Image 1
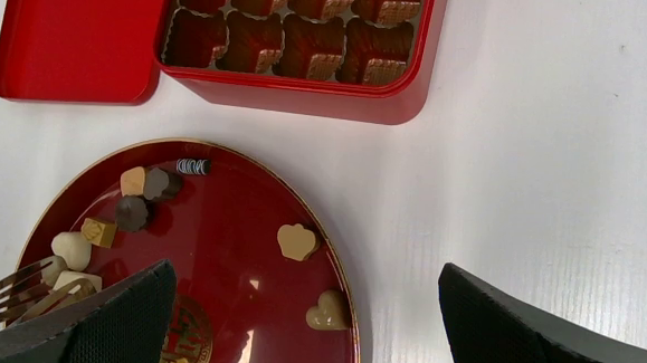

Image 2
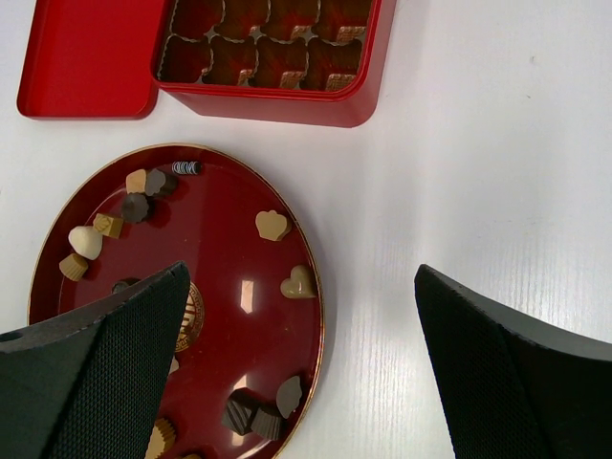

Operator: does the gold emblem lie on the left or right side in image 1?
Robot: Left.
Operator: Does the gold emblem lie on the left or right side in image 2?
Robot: Left.
